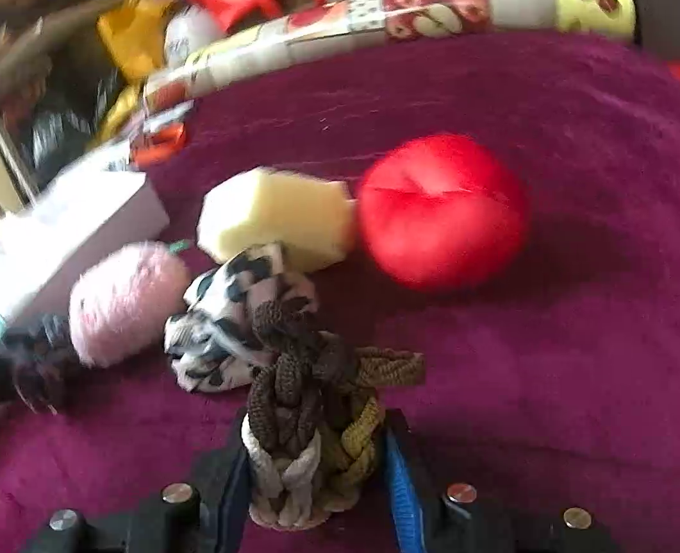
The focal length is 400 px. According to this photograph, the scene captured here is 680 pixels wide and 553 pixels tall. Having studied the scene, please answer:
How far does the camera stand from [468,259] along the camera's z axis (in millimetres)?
124

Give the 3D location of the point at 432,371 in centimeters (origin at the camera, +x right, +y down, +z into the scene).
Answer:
(3.3, 3.3, 13.1)

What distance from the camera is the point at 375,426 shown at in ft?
0.321

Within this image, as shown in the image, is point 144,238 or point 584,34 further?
point 584,34

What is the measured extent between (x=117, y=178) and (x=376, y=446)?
29.1 centimetres

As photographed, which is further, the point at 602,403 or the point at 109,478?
the point at 109,478

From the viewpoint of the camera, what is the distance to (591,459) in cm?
9.1

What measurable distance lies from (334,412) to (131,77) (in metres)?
1.063

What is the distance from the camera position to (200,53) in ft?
2.001

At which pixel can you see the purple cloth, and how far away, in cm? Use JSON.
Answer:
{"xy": [612, 395], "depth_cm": 10.2}

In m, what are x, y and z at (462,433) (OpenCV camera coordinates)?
(0.039, 0.048, 0.111)

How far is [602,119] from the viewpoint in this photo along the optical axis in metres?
0.230

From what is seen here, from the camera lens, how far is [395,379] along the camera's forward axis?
0.099 m

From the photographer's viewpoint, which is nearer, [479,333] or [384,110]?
[479,333]

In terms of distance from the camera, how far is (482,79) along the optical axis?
1.072 feet

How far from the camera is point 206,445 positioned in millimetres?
132

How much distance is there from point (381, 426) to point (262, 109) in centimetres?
41.6
